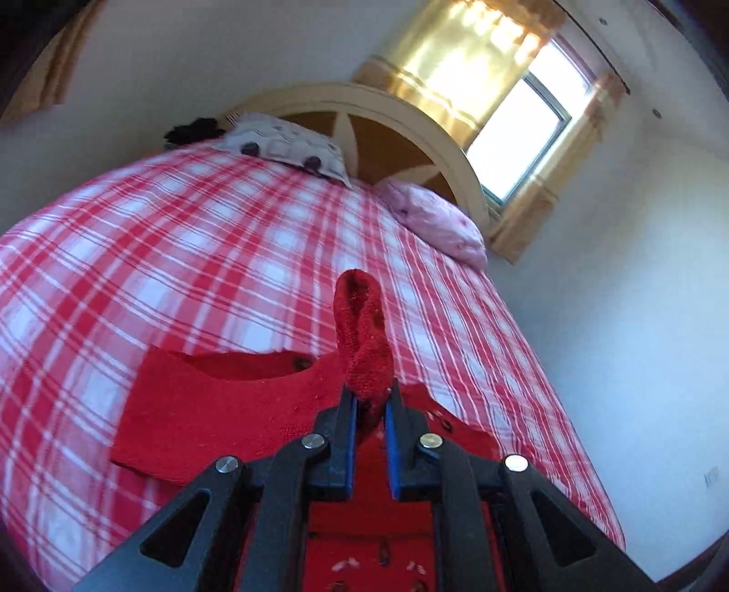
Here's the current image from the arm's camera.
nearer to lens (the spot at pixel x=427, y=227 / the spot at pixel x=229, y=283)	the spot at pixel x=229, y=283
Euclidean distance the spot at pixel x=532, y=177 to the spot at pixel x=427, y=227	98.7 centimeters
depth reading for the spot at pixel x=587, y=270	157.2 centimeters
